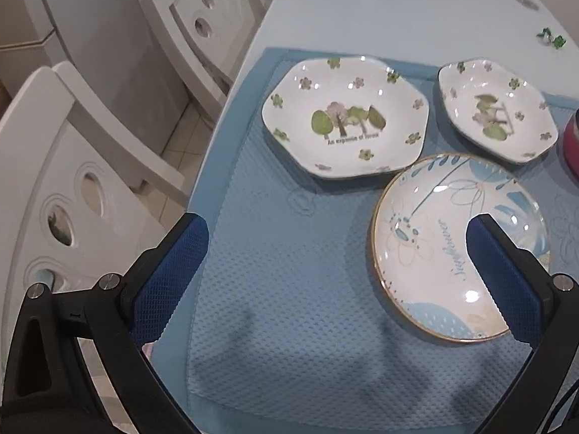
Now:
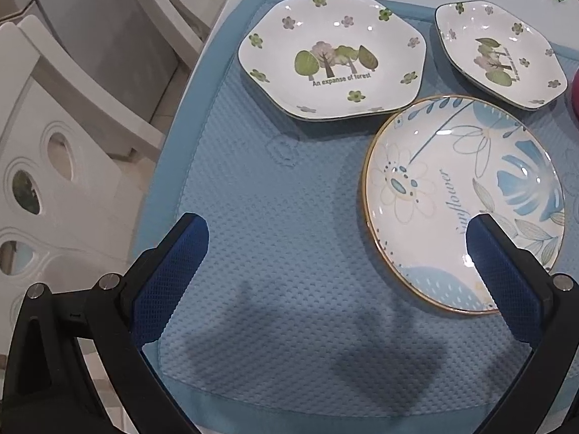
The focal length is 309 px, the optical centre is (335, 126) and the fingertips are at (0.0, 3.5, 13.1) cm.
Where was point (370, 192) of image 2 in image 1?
[378, 239]
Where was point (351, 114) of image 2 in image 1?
[362, 173]
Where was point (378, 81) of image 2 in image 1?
[385, 140]
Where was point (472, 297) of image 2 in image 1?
[464, 328]
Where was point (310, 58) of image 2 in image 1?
[325, 118]
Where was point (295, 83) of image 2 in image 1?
[312, 141]
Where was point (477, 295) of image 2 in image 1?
[469, 326]
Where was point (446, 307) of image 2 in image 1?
[441, 336]
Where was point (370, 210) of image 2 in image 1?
[377, 254]
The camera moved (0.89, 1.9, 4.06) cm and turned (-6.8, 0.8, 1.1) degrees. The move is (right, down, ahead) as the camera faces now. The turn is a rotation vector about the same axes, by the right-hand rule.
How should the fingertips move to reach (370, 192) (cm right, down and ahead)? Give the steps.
In image 1: (378, 239)
Lens distortion: small
Without the rotation = (378, 239) rotated by (6.8, -0.8, -1.1) degrees = (374, 198)
Shift in y = 198 − 192 = 6 px, too small to triangulate
Depth ≈ 22.8 cm
Right of the camera = (x − centre x) × depth ÷ focal length = (370 − 335) × 22.8 ÷ 309 = 2.6 cm
Down from the camera = (y − centre y) × depth ÷ focal length = (192 − 126) × 22.8 ÷ 309 = 4.9 cm
From the fingertips = (right, down, depth) − fingertips = (2.6, 4.9, 22.8) − (0.0, 3.5, 13.1) = (2.6, 1.4, 9.7) cm
Would closing now pinch that exact spot? no
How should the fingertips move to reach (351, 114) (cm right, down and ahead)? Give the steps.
In image 1: (362, 173)
Lens distortion: small
Without the rotation = (362, 173) rotated by (6.8, -0.8, -1.1) degrees = (358, 135)
Shift in y = 135 − 114 = 21 px
Pixels from centre = 135 − 126 = 9 px
Depth = (focal length × move down − pixels from centre × move ahead) ÷ shift = (309 × 1.9 − 9 × 4.06) ÷ 21 = (587.1 − 36.54) ÷ 21 = 550.56 ÷ 21 = 26.2 cm
Right of the camera = (x − centre x) × depth ÷ focal length = (351 − 335) × 26.2 ÷ 309 = 1.4 cm
Down from the camera = (y − centre y) × depth ÷ focal length = (114 − 126) × 26.2 ÷ 309 = -1.0 cm
From the fingertips = (right, down, depth) − fingertips = (1.4, -1.0, 26.2) − (0.0, 3.5, 13.1) = (1.4, -4.5, 13.1) cm
Would closing now pinch that exact spot? no
